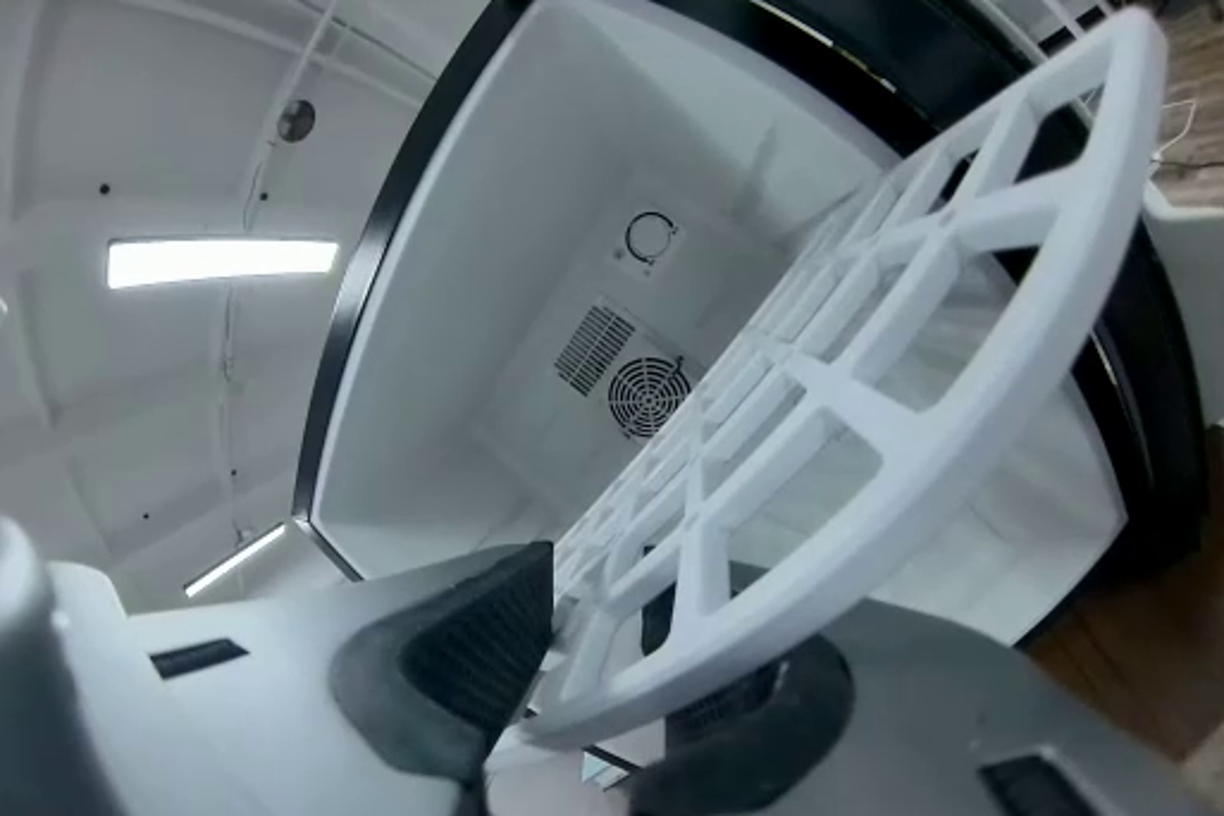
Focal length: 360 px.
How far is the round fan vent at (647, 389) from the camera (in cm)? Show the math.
Real size ≈ 8.4 cm
Edge pixels: (616, 421), (676, 361)
Apparent size = √((676 − 616)² + (421 − 361)²) = 85 px
Distance = focal length × real size / apparent size = 360 × 8.4 / 85 = 35.6 cm
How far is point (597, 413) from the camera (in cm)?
36.4
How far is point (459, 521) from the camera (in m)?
0.303
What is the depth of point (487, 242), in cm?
20.3
